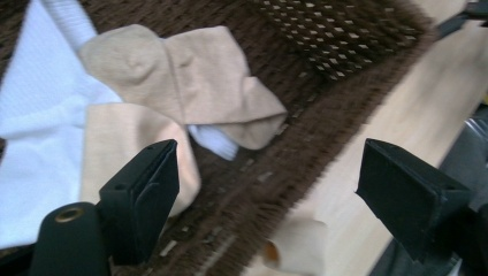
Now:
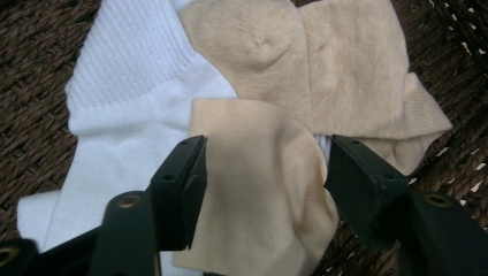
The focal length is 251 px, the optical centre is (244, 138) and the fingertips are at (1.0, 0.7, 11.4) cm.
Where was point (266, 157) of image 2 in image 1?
[133, 138]
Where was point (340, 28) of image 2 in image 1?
[197, 50]
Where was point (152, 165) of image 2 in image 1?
[66, 155]
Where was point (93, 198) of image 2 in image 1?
[20, 182]
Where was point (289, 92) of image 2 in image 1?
[162, 97]
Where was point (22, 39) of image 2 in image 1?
out of view
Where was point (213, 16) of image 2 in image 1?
[99, 50]
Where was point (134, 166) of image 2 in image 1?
[52, 157]
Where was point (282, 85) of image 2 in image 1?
[155, 92]
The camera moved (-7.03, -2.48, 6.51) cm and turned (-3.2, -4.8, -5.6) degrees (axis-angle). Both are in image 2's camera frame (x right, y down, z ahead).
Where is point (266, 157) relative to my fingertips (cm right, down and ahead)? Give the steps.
Same point in image 1: (133, 138)
Lens distortion: small
With the camera's turn undone = (133, 138) rotated by (3.2, 4.8, 5.6) degrees = (158, 115)
Disparity in x = 158 - 266 = -108 px
Pixels from centre = 158 - 244 = -86 px
Depth = (focal length × move right - pixels from centre × move ahead) / disparity = (251 × (-7.03) - (-86) × 6.51) / (-108) = (-1764.53 - (-559.86)) / (-108) = -1204.67 / (-108) = 11.2 cm
Right of the camera = (x - centre x) × depth / focal length = (266 - 244) × 11.2 / 251 = 1.0 cm
Down from the camera = (y - centre y) × depth / focal length = (157 - 138) × 11.2 / 251 = 0.8 cm
From the fingertips = (right, down, depth) - fingertips = (1.0, 0.8, 11.2) - (1.0, 0.7, 11.4) = (0.0, 0.1, -0.2) cm
Between the fingers? yes
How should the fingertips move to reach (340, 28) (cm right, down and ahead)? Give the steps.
Same point in image 1: (197, 50)
Lens distortion: small
With the camera's turn undone = (197, 50) rotated by (3.2, 4.8, 5.6) degrees = (227, 32)
Disparity in x = 227 - 340 = -113 px
Pixels from centre = 227 - 244 = -17 px
Depth = (focal length × move right - pixels from centre × move ahead) / disparity = (251 × (-7.03) - (-17) × 6.51) / (-113) = (-1764.53 - (-110.67)) / (-113) = -1653.86 / (-113) = 14.6 cm
Right of the camera = (x - centre x) × depth / focal length = (340 - 244) × 14.6 / 251 = 5.6 cm
Down from the camera = (y - centre y) × depth / focal length = (28 - 138) × 14.6 / 251 = -6.4 cm
From the fingertips = (right, down, depth) - fingertips = (5.6, -6.4, 14.6) - (1.0, 0.7, 11.4) = (4.6, -7.1, 3.2) cm
Between the fingers? no
